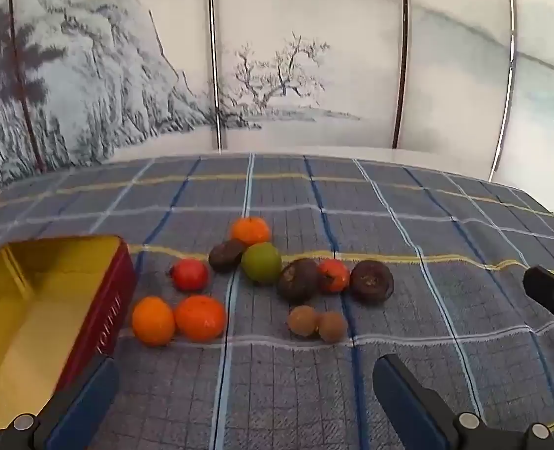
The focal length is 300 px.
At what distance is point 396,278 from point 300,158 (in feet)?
1.514

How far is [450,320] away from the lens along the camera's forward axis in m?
0.248

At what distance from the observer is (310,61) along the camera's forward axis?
0.695 metres

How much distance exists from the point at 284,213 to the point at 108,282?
280mm

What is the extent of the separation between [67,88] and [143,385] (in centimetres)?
72.4

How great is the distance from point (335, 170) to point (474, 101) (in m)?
0.640

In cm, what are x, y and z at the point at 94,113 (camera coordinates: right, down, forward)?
(-44.0, -29.7, 62.0)

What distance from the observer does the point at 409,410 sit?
69mm

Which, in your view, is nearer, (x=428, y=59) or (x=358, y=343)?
(x=358, y=343)

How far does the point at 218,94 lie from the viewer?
701 mm

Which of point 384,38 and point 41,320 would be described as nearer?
point 41,320

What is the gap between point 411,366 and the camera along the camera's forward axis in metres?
0.210

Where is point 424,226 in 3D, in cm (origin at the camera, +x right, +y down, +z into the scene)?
(21.7, -0.4, 41.0)

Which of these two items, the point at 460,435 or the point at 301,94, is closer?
the point at 460,435

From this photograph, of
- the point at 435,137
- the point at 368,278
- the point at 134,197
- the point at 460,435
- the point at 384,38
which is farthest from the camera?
the point at 435,137

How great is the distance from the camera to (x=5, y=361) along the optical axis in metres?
0.200

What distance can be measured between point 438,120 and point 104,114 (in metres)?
0.934

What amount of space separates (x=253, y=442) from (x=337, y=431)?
2.29 inches

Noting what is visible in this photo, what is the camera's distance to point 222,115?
2.390 feet

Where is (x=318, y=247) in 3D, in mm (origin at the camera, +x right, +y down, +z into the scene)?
(51, 27, 371)

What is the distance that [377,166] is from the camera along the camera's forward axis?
655mm

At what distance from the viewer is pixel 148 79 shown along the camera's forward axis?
0.632m

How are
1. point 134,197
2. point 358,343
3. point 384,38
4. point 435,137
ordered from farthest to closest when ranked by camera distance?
point 435,137 > point 384,38 > point 134,197 > point 358,343
